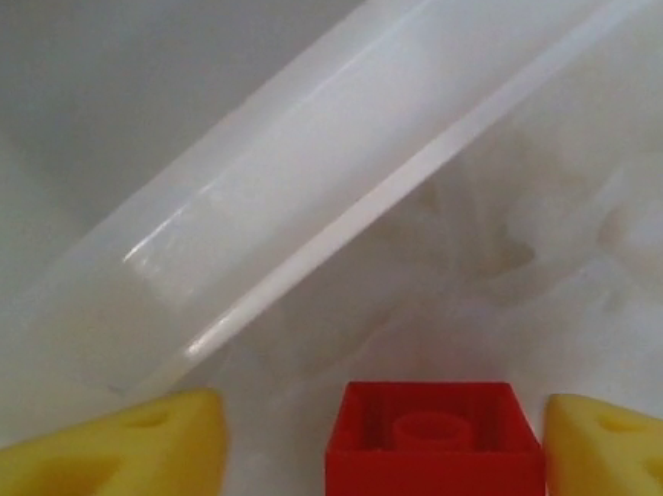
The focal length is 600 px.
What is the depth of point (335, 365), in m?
0.118
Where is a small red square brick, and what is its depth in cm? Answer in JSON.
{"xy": [434, 490], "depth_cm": 8.5}
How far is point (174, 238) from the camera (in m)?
0.072
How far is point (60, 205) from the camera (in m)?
0.119
